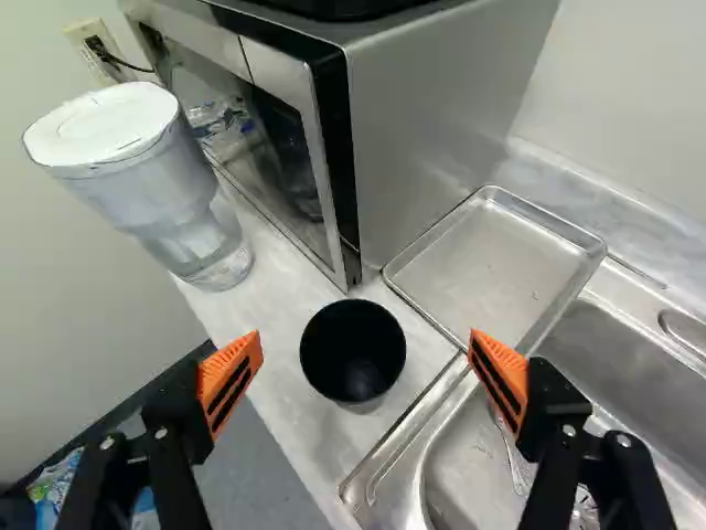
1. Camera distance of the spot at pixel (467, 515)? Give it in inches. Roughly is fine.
17 in
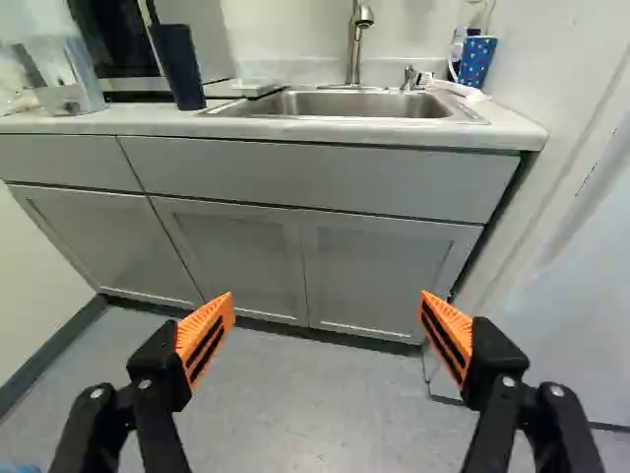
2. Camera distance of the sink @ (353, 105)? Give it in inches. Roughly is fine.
32 in
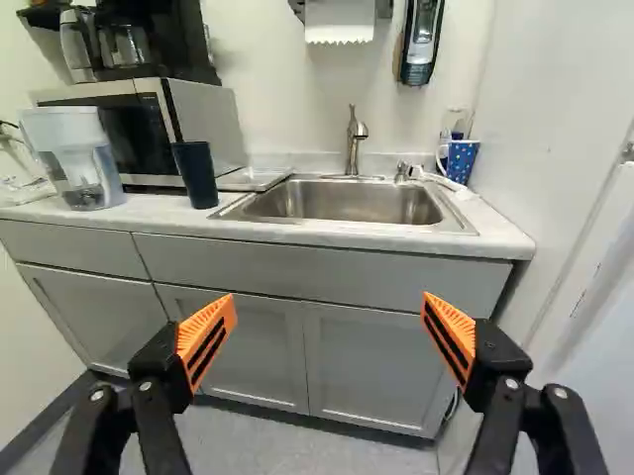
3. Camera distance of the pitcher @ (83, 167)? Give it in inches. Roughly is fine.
23 in
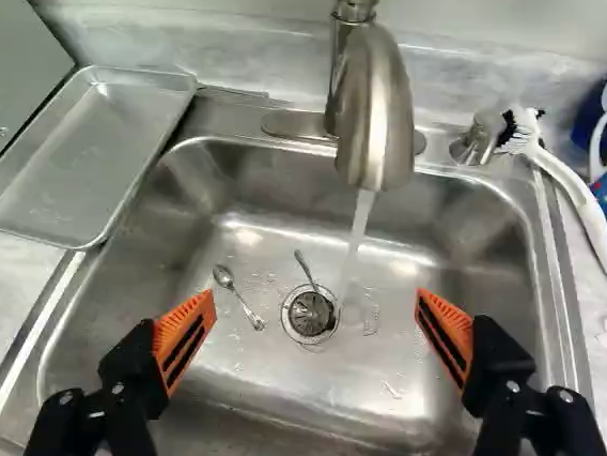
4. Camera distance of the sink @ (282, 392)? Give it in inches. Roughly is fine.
17 in
